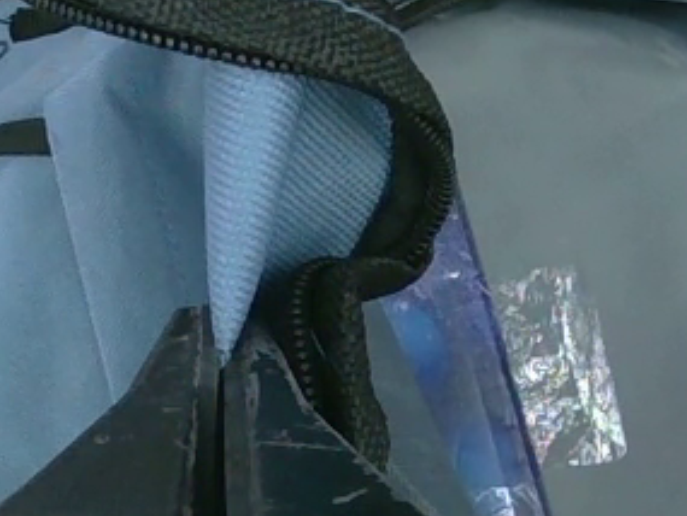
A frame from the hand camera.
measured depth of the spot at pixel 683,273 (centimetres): 33
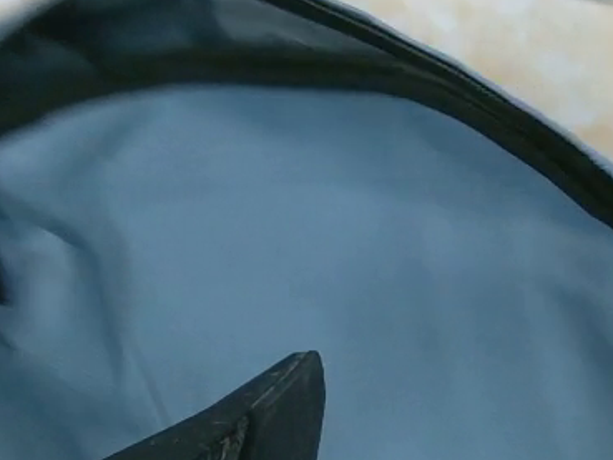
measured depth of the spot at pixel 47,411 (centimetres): 24
